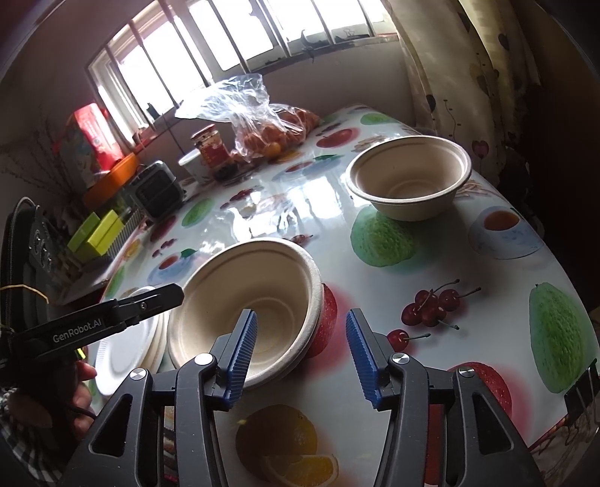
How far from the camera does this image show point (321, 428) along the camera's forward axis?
0.12 metres

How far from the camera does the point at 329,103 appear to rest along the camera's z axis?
0.60m

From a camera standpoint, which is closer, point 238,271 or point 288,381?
point 288,381

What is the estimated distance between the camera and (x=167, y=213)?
0.52 metres

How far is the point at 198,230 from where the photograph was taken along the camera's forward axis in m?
0.39

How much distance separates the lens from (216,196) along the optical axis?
459 mm

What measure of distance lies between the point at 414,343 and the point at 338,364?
5.7cm

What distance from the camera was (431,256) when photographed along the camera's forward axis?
17.8 centimetres

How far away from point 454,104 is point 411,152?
0.30 meters

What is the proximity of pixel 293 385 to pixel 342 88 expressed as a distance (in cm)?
74.9

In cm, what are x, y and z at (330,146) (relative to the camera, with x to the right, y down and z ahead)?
(6.3, -21.7, 42.2)

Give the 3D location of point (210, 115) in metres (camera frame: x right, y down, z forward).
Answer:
(-0.225, -0.354, 0.476)

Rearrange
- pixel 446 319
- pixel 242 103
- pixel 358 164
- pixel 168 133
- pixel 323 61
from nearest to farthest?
pixel 446 319 < pixel 358 164 < pixel 242 103 < pixel 323 61 < pixel 168 133

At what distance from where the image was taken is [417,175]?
235 mm

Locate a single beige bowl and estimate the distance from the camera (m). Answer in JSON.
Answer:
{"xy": [409, 180], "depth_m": 0.242}

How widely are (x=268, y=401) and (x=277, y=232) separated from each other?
0.20m

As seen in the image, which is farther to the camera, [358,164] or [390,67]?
[390,67]

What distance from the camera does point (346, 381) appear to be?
14.2 cm
